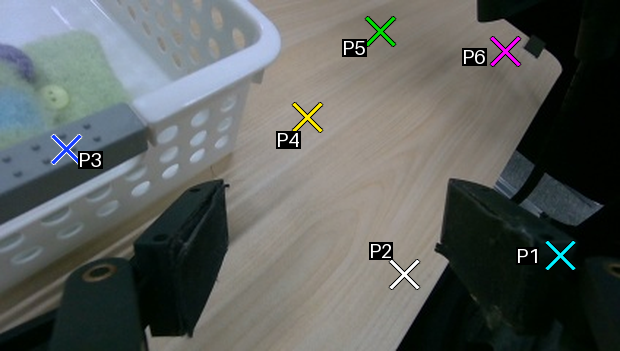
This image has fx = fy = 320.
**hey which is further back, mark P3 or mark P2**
Mark P2

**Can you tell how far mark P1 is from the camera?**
Roughly 2.4 inches

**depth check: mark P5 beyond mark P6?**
No

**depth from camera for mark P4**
Roughly 8.7 inches

